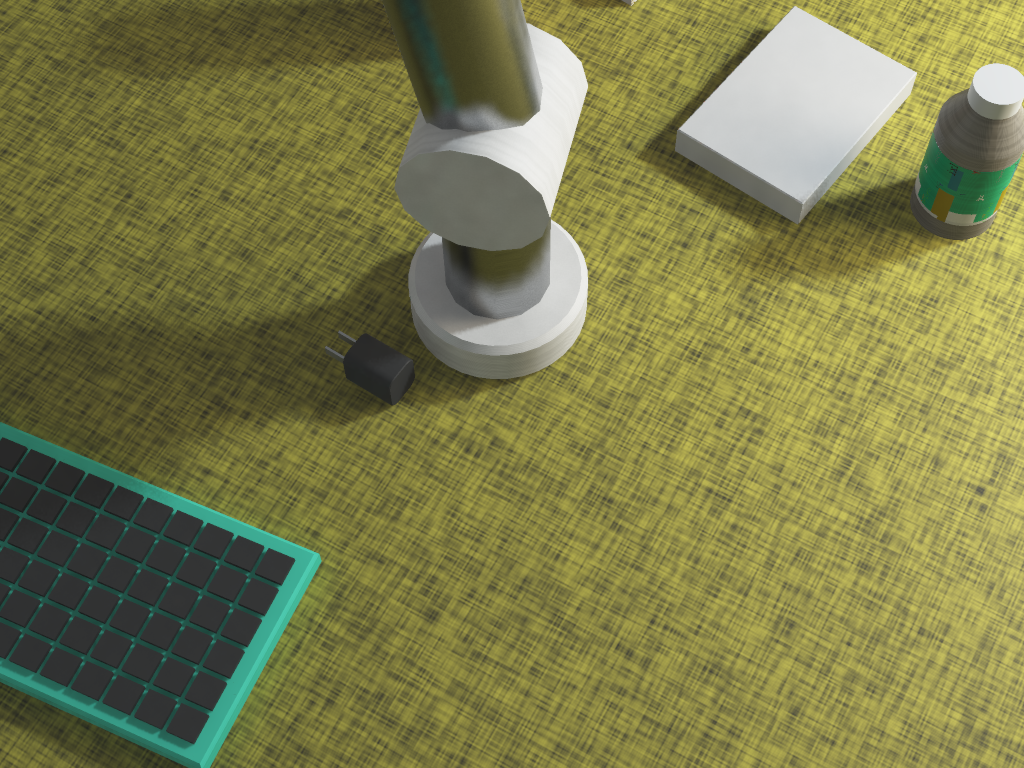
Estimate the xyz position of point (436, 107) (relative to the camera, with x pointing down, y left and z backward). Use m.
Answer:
(-0.132, 0.036, -0.749)

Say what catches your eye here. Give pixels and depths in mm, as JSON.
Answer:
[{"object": "charger", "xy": [376, 367], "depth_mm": 894}]

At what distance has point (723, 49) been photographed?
104.6 cm

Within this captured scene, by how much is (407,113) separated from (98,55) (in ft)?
0.707

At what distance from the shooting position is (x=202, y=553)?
2.800 feet

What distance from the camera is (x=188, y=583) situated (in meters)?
0.844

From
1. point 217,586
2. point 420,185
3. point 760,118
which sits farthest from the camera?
point 760,118

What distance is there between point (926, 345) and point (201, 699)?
0.463m

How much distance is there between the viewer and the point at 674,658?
0.835m

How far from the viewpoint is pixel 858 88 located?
1000 mm

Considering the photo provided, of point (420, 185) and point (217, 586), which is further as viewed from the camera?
point (217, 586)

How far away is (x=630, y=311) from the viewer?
944 millimetres

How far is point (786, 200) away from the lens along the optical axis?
3.161 feet

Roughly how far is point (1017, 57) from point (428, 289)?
0.436m

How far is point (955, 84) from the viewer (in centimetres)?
102.9

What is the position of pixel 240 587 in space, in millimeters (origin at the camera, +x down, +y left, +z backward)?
(109, 146, -840)

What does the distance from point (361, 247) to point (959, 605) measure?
0.412 m

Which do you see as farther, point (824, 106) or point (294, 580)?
point (824, 106)
